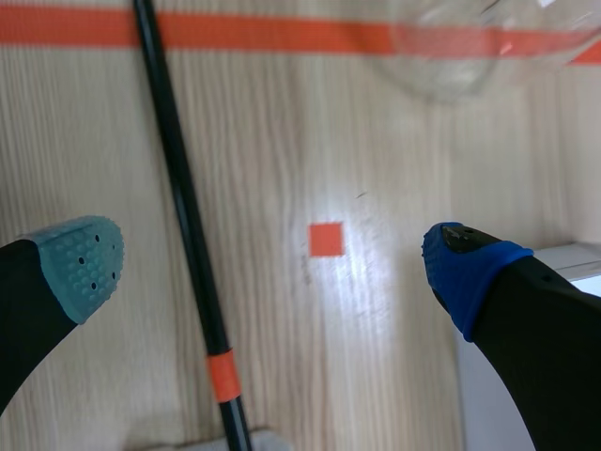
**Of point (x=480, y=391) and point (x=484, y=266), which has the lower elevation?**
point (x=480, y=391)

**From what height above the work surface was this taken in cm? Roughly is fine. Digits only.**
20

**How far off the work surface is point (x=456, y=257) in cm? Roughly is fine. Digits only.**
12

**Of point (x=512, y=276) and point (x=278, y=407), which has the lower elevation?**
point (x=278, y=407)

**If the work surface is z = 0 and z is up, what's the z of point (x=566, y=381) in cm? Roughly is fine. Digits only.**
15

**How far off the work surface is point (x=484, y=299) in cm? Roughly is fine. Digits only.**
13

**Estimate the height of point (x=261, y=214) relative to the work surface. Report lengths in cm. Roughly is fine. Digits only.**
0

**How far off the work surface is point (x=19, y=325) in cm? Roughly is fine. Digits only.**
11

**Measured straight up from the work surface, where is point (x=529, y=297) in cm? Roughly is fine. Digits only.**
14

